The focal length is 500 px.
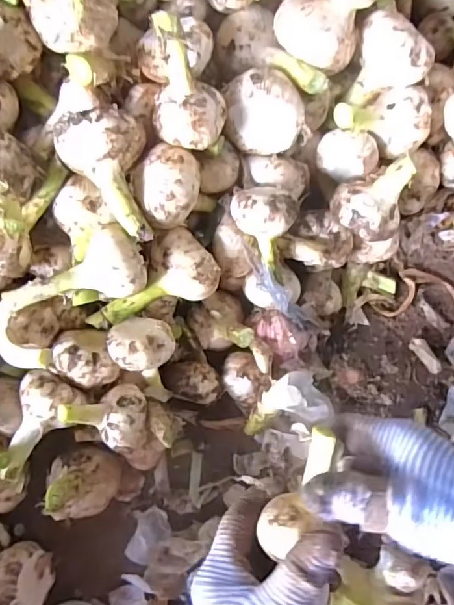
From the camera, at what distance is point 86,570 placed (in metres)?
0.463

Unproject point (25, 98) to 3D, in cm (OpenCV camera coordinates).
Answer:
(-15.2, -15.5, 39.0)

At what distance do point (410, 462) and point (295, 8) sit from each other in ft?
1.048

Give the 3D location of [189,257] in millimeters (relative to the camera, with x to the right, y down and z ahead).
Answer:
(-28, -34, 379)

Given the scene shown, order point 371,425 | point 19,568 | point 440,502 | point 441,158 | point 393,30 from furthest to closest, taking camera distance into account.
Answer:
point 441,158 → point 19,568 → point 393,30 → point 371,425 → point 440,502

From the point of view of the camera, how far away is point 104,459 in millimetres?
435

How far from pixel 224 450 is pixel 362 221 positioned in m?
0.241

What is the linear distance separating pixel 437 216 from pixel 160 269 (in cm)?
27.8

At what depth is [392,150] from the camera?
0.418 meters

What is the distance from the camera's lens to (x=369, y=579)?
422mm

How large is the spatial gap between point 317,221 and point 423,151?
4.84 inches

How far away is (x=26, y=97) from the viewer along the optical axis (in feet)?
1.279

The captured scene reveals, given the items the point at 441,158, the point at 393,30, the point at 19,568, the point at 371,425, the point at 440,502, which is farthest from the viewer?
the point at 441,158

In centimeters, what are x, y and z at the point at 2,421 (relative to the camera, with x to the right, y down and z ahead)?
(-17.7, 9.4, 40.7)

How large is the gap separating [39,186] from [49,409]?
16.8cm

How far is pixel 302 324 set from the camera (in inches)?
16.83

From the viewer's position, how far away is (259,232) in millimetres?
370

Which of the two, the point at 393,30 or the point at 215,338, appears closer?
the point at 393,30

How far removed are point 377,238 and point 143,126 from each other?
0.200m

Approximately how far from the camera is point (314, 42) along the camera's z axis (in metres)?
0.361

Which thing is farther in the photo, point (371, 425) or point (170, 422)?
point (170, 422)

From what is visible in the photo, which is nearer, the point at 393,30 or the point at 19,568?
the point at 393,30

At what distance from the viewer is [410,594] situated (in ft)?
1.359
